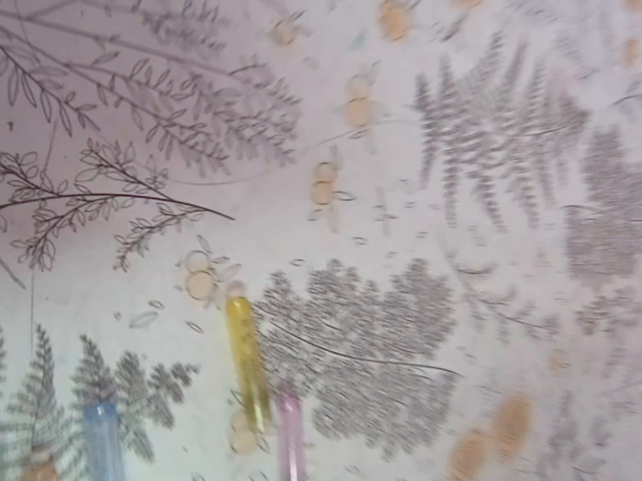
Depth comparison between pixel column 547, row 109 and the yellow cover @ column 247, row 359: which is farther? pixel column 547, row 109
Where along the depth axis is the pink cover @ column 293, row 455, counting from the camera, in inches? ~7.5 inches
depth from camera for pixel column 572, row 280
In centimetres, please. ~30.1 centimetres
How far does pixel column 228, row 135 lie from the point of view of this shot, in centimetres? ~16.7 centimetres
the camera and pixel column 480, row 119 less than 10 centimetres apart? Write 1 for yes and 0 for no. 0
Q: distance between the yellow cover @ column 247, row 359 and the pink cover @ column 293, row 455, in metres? ~0.045 metres
